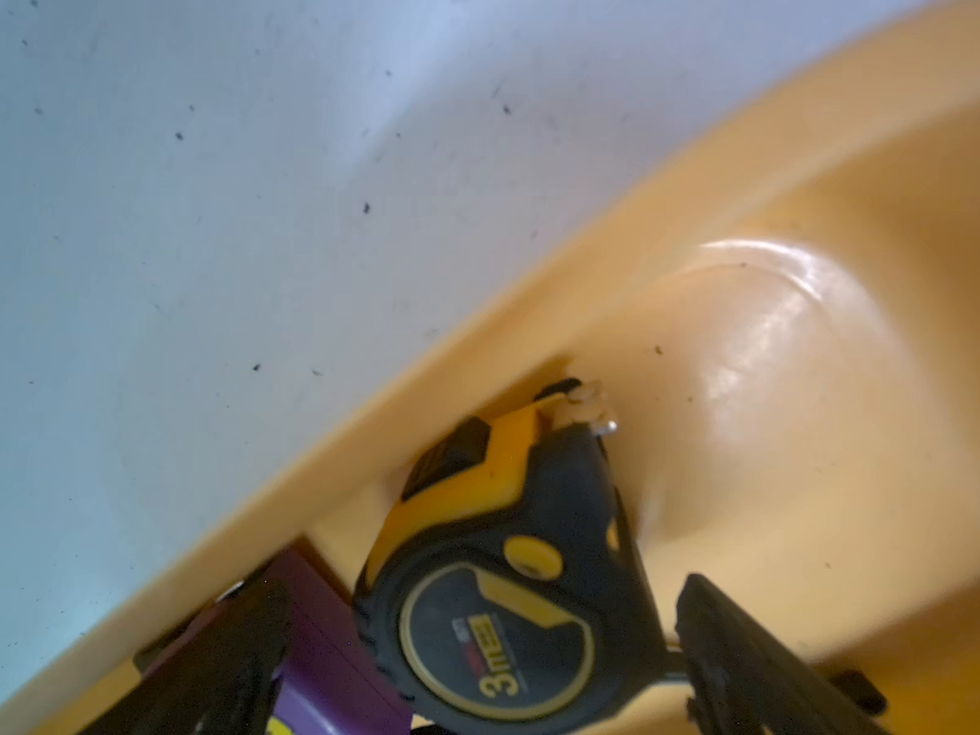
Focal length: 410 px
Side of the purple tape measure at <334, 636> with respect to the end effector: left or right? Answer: Left
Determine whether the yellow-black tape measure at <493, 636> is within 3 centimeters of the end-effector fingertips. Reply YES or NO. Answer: YES
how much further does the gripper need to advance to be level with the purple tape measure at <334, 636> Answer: 1.0 centimeters
